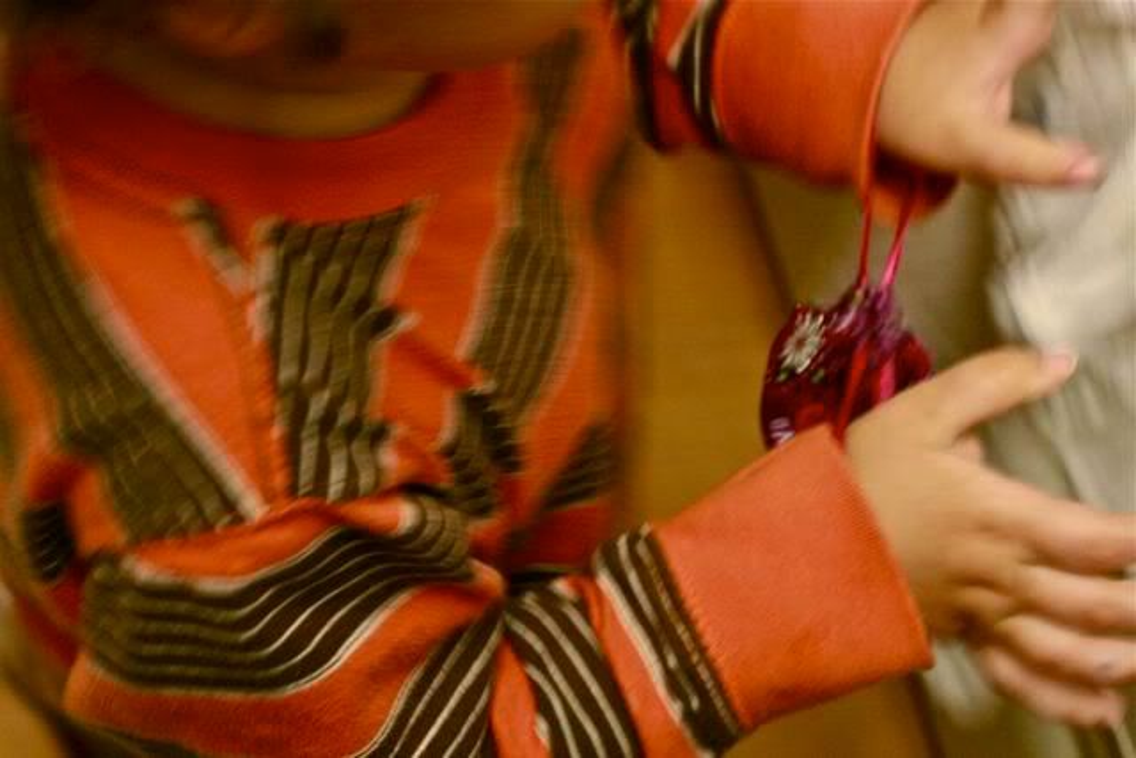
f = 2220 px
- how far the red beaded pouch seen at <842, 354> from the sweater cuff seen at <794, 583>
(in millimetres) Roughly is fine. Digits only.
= 71
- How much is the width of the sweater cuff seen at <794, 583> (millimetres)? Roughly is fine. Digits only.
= 68
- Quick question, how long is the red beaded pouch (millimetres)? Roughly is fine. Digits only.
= 83
